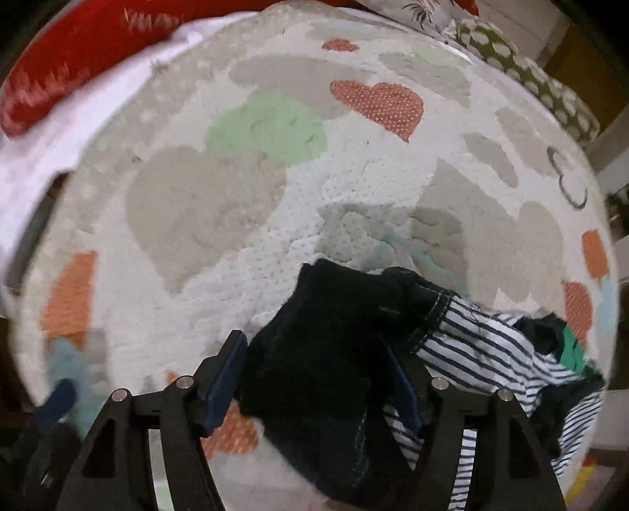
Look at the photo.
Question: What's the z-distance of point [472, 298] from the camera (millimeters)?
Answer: 130

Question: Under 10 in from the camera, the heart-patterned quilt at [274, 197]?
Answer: yes

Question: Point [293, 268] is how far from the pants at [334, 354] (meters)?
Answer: 0.054

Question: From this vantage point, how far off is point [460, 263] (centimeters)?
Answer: 13.5

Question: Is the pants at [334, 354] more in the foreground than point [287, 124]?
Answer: yes

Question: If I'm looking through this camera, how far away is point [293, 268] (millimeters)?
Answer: 132

